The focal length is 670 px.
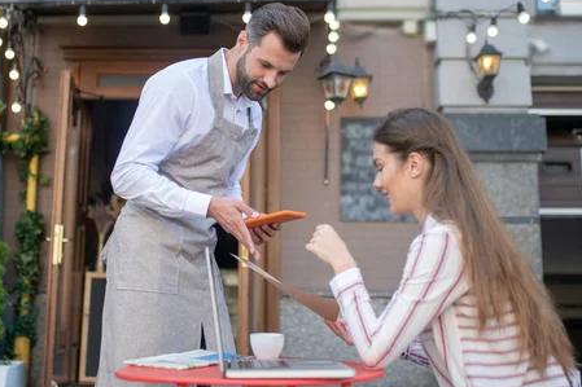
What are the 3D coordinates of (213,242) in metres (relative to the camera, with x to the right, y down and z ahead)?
(-0.29, 0.18, 2.47)

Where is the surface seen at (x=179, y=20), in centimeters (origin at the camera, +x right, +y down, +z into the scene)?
(-95, -149, 569)

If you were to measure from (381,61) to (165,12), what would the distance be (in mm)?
1862

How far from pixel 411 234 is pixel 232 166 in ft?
10.8

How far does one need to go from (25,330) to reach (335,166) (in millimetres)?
2795

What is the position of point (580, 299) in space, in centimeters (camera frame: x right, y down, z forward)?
(327, 120, 776)

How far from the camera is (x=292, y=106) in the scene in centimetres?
562

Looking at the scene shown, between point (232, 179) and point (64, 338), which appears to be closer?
point (232, 179)

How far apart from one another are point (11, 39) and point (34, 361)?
8.72ft

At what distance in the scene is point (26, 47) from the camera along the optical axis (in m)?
5.64

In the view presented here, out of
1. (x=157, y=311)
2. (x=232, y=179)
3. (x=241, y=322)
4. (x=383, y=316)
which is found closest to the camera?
(x=383, y=316)

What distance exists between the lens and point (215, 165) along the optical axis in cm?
237

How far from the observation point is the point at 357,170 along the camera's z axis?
5548 mm

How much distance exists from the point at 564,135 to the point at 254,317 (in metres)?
3.11

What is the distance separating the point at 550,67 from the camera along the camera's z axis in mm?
5769

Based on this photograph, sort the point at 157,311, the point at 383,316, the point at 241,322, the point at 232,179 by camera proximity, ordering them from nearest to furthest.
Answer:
the point at 383,316 → the point at 157,311 → the point at 232,179 → the point at 241,322

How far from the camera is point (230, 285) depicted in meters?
7.46

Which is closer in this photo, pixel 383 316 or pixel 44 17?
pixel 383 316

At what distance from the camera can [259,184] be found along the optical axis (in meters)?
5.42

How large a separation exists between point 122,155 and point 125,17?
380 centimetres

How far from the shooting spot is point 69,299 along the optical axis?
5.56 m

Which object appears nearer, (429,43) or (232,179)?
(232,179)

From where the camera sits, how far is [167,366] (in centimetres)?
168
